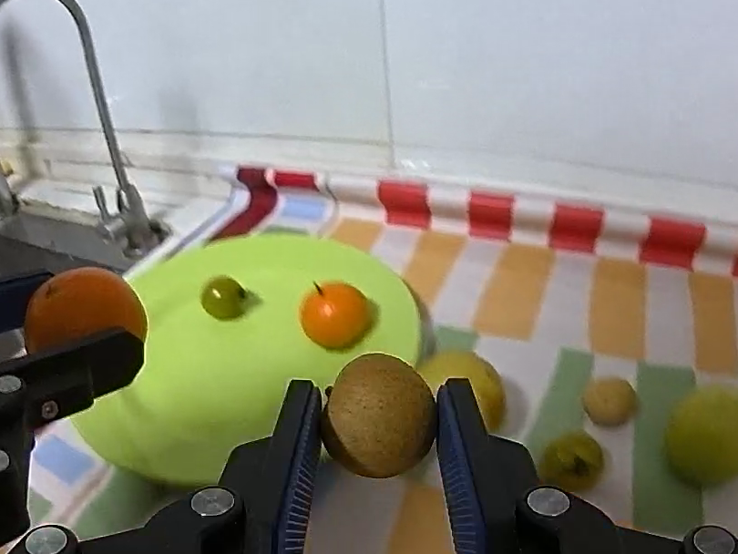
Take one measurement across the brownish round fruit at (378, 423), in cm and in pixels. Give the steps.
Real size ≈ 2.7 cm
Edges: (368, 478), (391, 354)
Apparent size = √((391 − 368)² + (478 − 354)²) = 126 px
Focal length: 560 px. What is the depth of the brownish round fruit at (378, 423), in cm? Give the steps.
Distance from the camera = focal length × real size / apparent size = 560 × 2.7 / 126 = 12.0 cm
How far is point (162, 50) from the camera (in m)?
0.492
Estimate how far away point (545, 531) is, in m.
0.069
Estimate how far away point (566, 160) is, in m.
0.404
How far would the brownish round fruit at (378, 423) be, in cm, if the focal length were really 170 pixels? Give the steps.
Distance from the camera = focal length × real size / apparent size = 170 × 2.7 / 126 = 3.6 cm
